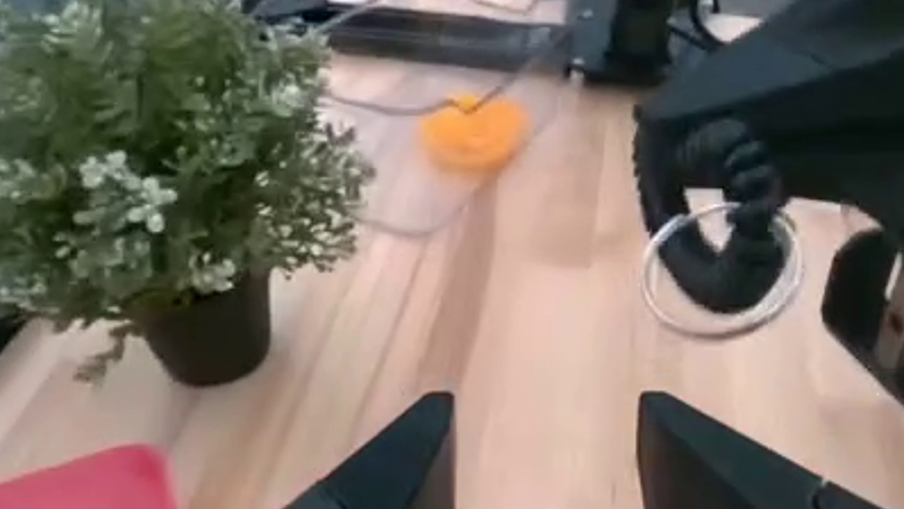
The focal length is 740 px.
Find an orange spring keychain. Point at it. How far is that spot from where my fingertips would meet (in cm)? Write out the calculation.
Where the fingertips would meet: pixel (551, 430), depth ~ 11.0 cm
Orange spring keychain: pixel (473, 135), depth ~ 63.1 cm
Forward = object depth - fingertip depth = 63.1 - 11.0 = 52.1 cm
Right of the fingertips ~ -1.8 cm
Down from the fingertips ~ -16.2 cm
Straight-line distance = sqrt(forward**2 + right**2 + down**2) = sqrt(52.1**2 + (-1.8)**2 + (-16.2)**2) = 54.6 cm
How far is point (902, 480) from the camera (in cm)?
39.9
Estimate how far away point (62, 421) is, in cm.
41.5
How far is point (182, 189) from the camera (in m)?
0.310
